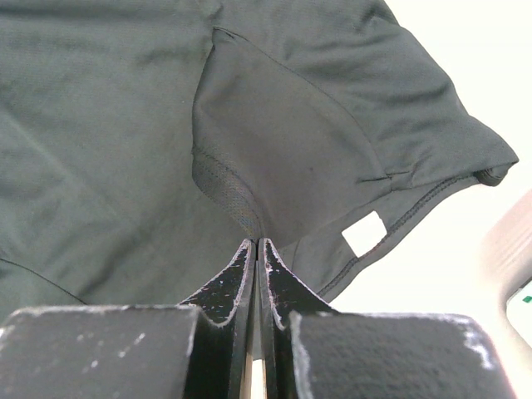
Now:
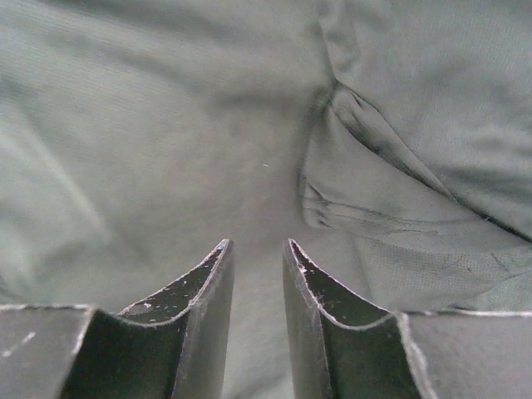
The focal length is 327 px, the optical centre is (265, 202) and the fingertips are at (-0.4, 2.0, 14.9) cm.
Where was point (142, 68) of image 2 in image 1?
[77, 50]
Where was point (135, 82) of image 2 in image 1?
[76, 62]
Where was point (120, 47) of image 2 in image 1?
[61, 39]
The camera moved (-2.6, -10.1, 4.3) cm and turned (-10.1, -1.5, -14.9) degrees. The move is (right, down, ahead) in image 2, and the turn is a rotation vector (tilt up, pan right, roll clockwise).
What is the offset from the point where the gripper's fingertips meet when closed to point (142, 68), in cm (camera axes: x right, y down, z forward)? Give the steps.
Same point in image 1: (77, 50)
Lens distortion: small
With the camera's turn undone = (77, 50) rotated by (10.1, 1.5, 14.9) degrees = (124, -73)
Shift in y = -73 − 68 = -141 px
Pixels from centre = -73 − 202 = -275 px
Depth = (focal length × move down − pixels from centre × move ahead) ÷ shift = (327 × (-10.1) − (-275) × 4.3) ÷ (-141) = (-3302.7 − (-1182.5)) ÷ (-141) = -2120.2 ÷ (-141) = 15.0 cm
Right of the camera = (x − centre x) × depth ÷ focal length = (142 − 265) × 15.0 ÷ 327 = -5.6 cm
Down from the camera = (y − centre y) × depth ÷ focal length = (68 − 202) × 15.0 ÷ 327 = -6.1 cm
Offset = (right, down, depth) − fingertips = (-5.6, -6.1, 15.0) − (-0.4, 2.0, 14.9) = (-5.2, -8.1, 0.1) cm
Between the fingers? no
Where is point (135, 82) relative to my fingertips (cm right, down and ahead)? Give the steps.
Same point in image 1: (76, 62)
Lens distortion: small
With the camera's turn undone = (76, 62) rotated by (10.1, 1.5, 14.9) degrees = (121, -59)
Shift in y = -59 − 82 = -141 px
Pixels from centre = -59 − 202 = -261 px
Depth = (focal length × move down − pixels from centre × move ahead) ÷ shift = (327 × (-10.1) − (-261) × 4.3) ÷ (-141) = (-3302.7 − (-1122.3)) ÷ (-141) = -2180.4 ÷ (-141) = 15.5 cm
Right of the camera = (x − centre x) × depth ÷ focal length = (135 − 265) × 15.5 ÷ 327 = -6.2 cm
Down from the camera = (y − centre y) × depth ÷ focal length = (82 − 202) × 15.5 ÷ 327 = -5.7 cm
Offset = (right, down, depth) − fingertips = (-6.2, -5.7, 15.5) − (-0.4, 2.0, 14.9) = (-5.8, -7.7, 0.6) cm
Between the fingers? no
